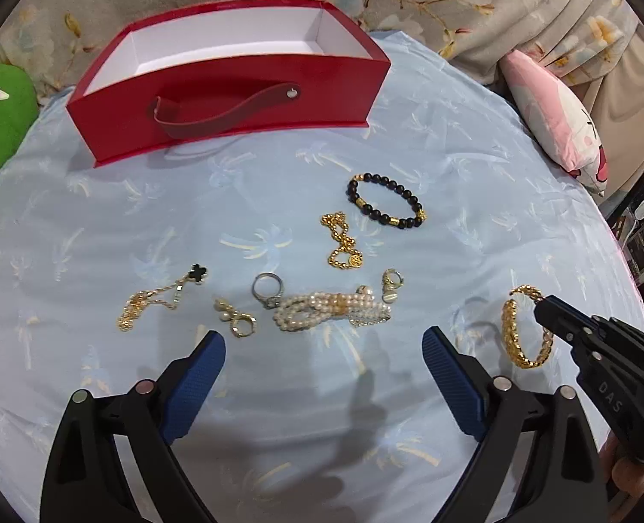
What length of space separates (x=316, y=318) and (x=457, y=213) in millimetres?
177

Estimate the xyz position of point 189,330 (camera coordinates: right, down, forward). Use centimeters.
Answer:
(-8.3, 4.3, 14.7)

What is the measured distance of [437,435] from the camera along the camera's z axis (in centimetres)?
13.4

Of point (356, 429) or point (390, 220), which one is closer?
point (356, 429)

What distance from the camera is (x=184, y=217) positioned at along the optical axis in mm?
185

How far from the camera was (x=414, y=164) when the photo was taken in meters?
0.26

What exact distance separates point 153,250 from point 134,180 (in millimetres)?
90

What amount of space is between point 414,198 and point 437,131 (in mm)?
173

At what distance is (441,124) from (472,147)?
5.9 cm

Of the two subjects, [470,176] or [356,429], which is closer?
[356,429]

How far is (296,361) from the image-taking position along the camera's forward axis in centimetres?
14.9

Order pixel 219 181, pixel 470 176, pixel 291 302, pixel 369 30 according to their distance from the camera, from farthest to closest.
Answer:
pixel 369 30 → pixel 470 176 → pixel 219 181 → pixel 291 302

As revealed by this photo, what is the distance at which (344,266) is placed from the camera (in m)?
0.18

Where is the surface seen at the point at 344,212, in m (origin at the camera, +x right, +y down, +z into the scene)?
(0.018, -0.040, 0.211)

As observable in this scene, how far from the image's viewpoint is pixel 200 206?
7.59 inches

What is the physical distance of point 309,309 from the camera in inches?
6.45

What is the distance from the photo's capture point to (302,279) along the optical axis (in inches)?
6.95

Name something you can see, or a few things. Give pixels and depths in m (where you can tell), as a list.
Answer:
- pearl bracelet [331, 309]
- gold chain [343, 243]
- black clover [198, 273]: 0.165 m
- silver ring [268, 287]
- black bead bracelet [386, 200]
- open red box [227, 92]: 0.195 m
